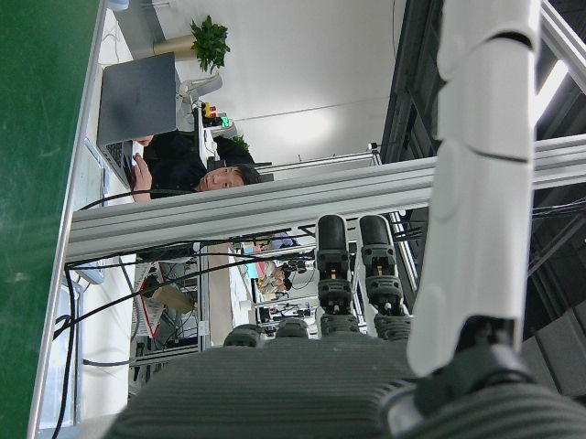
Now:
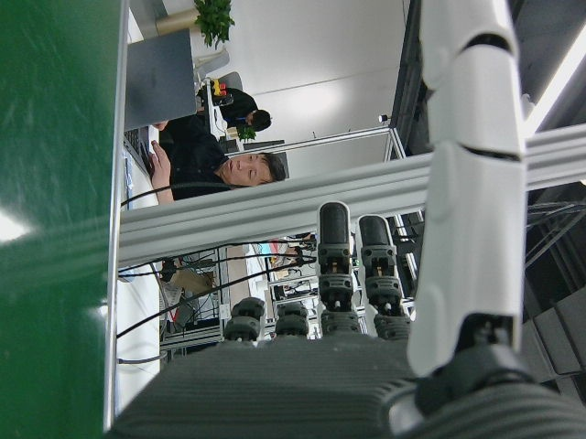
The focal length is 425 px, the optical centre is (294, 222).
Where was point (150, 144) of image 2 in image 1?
[133, 157]
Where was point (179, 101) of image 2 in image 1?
[161, 117]
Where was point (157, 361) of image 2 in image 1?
[124, 367]
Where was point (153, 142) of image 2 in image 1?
[136, 154]
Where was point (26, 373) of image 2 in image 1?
out of view
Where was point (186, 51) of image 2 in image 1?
[170, 72]
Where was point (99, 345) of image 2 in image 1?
[40, 308]
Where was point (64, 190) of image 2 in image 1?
[18, 174]
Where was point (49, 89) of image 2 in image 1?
[12, 90]
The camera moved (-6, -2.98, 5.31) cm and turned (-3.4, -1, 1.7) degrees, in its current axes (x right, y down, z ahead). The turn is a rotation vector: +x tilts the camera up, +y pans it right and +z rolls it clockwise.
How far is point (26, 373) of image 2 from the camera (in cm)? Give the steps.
Same point in image 1: out of view, so can't triangulate
Depth ≈ 21.2 cm
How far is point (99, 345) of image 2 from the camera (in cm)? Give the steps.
Same point in image 1: (40, 308)
Lens distortion: small
Without the rotation = (40, 308) rotated by (3.4, 1, -1.7) degrees = (55, 289)
Parallax in y = 289 - 345 = -56 px
Pixels from centre = 289 - 222 = 67 px
Depth = (focal length * move down - pixels from centre * move ahead) / parallax = (425 * (-2.98) - 67 * 5.31) / (-56) = (-1266.5 - 355.77) / (-56) = -1622.27 / (-56) = 29.0 cm
